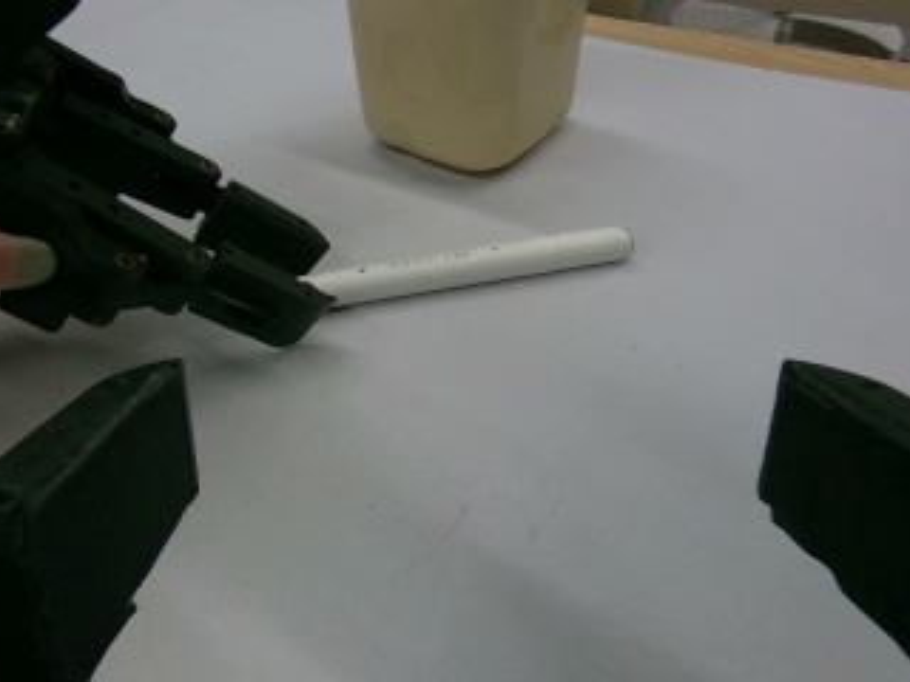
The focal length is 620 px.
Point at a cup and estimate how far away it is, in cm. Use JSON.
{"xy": [464, 63], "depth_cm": 23.1}
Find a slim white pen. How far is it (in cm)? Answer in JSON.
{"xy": [590, 248], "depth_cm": 22.2}
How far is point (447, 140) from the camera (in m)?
0.26
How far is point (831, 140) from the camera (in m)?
0.28
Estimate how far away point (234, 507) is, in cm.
16.5
